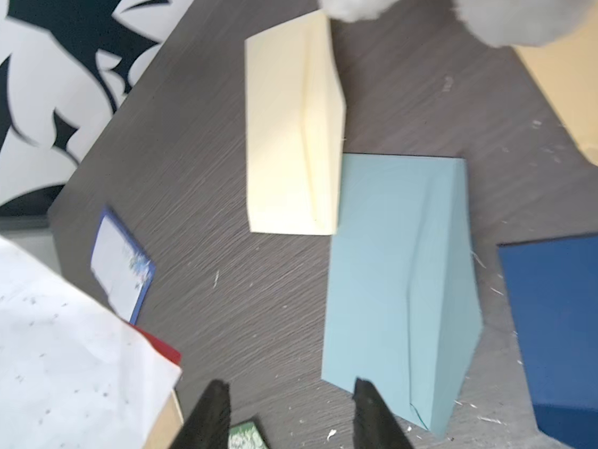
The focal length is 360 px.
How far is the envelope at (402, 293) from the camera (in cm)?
33.1
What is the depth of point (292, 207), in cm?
39.3
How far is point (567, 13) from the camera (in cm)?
16.4
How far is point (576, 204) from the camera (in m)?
0.247
